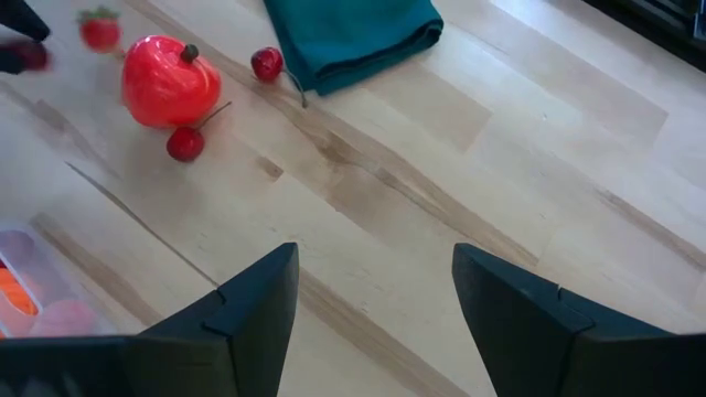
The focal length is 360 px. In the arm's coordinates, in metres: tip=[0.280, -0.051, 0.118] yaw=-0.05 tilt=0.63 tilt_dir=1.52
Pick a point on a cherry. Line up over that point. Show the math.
Cherry: pixel (266, 60)
Going straight down, the gripper lands at: (368, 279)
Error right in the image ≈ -0.072 m
Error up in the image ≈ 0.150 m
Image right, in the arm's axes = (cos(yaw), sin(yaw)) = (cos(-0.05), sin(-0.05)) = (0.999, -0.050)
Image up, in the arm's axes = (-sin(yaw), cos(yaw)) = (0.050, 0.999)
Move = error right × image right + error up × image up = -0.072 × (0.999, -0.050) + 0.150 × (0.050, 0.999) = (-0.064, 0.153) m
Target = tip + move = (0.280, -0.051) + (-0.064, 0.153) = (0.216, 0.102) m
Distance to move = √((-0.064)² + 0.153²) = 0.166 m
Already lined up (within 0.02 m)? 0.166 ≥ 0.02, so no
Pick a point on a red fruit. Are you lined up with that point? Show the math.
Red fruit: pixel (170, 77)
Going straight down, the gripper lands at: (368, 279)
Error right in the image ≈ -0.120 m
Error up in the image ≈ 0.115 m
Image right, in the arm's axes = (cos(yaw), sin(yaw)) = (cos(-0.05), sin(-0.05)) = (0.999, -0.050)
Image up, in the arm's axes = (-sin(yaw), cos(yaw)) = (0.050, 0.999)
Move = error right × image right + error up × image up = -0.120 × (0.999, -0.050) + 0.115 × (0.050, 0.999) = (-0.114, 0.121) m
Target = tip + move = (0.280, -0.051) + (-0.114, 0.121) = (0.166, 0.070) m
Distance to move = √((-0.114)² + 0.121²) = 0.166 m
Lined up (within 0.02 m)? 0.166 ≥ 0.02, so no
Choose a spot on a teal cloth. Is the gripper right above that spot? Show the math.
Teal cloth: pixel (346, 38)
Going straight down, the gripper lands at: (368, 279)
Error right in the image ≈ -0.015 m
Error up in the image ≈ 0.175 m
Image right, in the arm's axes = (cos(yaw), sin(yaw)) = (cos(-0.05), sin(-0.05)) = (0.999, -0.050)
Image up, in the arm's axes = (-sin(yaw), cos(yaw)) = (0.050, 0.999)
Move = error right × image right + error up × image up = -0.015 × (0.999, -0.050) + 0.175 × (0.050, 0.999) = (-0.006, 0.176) m
Target = tip + move = (0.280, -0.051) + (-0.006, 0.176) = (0.274, 0.125) m
Distance to move = √((-0.006)² + 0.176²) = 0.176 m
Lined up (within 0.02 m)? 0.176 ≥ 0.02, so no
